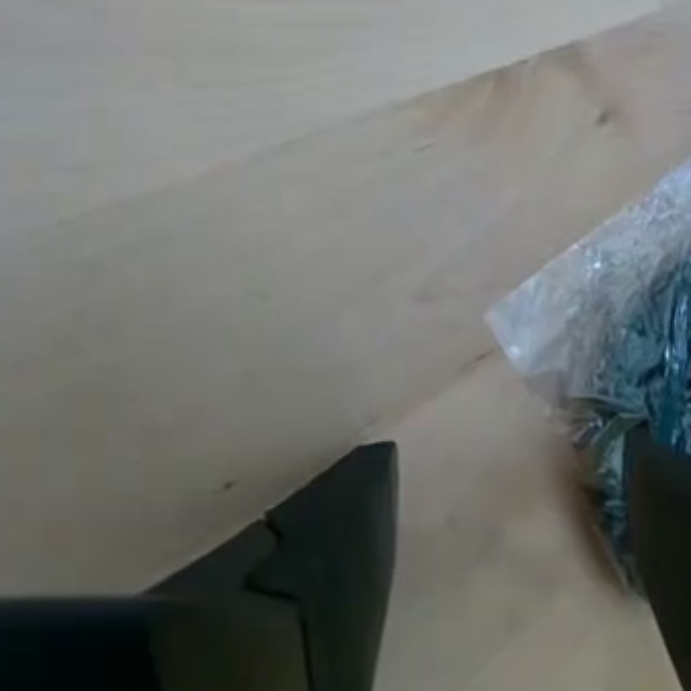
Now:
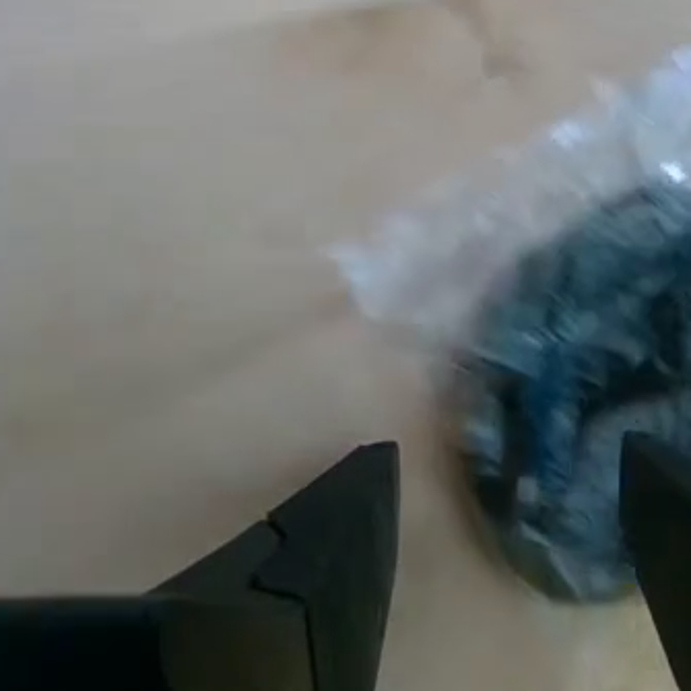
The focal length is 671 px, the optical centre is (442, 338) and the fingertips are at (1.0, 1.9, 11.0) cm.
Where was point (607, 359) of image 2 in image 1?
out of view
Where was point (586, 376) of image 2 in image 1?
[680, 406]
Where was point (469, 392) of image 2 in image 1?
[587, 430]
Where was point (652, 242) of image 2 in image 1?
out of view
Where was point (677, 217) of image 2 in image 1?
out of view
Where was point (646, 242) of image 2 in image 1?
out of view
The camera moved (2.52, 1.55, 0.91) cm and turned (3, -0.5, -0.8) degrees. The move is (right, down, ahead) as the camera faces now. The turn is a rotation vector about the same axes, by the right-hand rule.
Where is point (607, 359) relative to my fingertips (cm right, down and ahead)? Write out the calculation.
Same point in image 1: out of view, so can't triangulate
Depth by eye: about 12.8 cm
Right of the camera = (x - centre x) * depth / focal length = (607 - 442) * 12.8 / 671 = 3.1 cm
Down from the camera = (y - centre y) * depth / focal length = (359 - 338) * 12.8 / 671 = 0.4 cm
From the fingertips = (right, down, depth) - fingertips = (3.1, 0.4, 12.8) - (1.0, 1.9, 11.0) = (2.1, -1.5, 1.8) cm
Between the fingers? no
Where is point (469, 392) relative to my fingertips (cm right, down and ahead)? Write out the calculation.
Same point in image 1: (587, 430)
Lens distortion: small
With the camera's turn undone = (587, 430) rotated by (-3, 0.5, 0.8) degrees = (593, 468)
Disparity in x = 593 - 469 = 124 px
Pixels from centre = 593 - 442 = 151 px
Depth = (focal length * move right - pixels from centre * move ahead) / disparity = (671 * 2.52 - 151 * 0.91) / 124 = (1690.92 - 137.41) / 124 = 1553.51 / 124 = 12.5 cm
Right of the camera = (x - centre x) * depth / focal length = (469 - 442) * 12.5 / 671 = 0.5 cm
Down from the camera = (y - centre y) * depth / focal length = (392 - 338) * 12.5 / 671 = 1.0 cm
From the fingertips = (right, down, depth) - fingertips = (0.5, 1.0, 12.5) - (1.0, 1.9, 11.0) = (-0.5, -0.9, 1.5) cm
Between the fingers? no
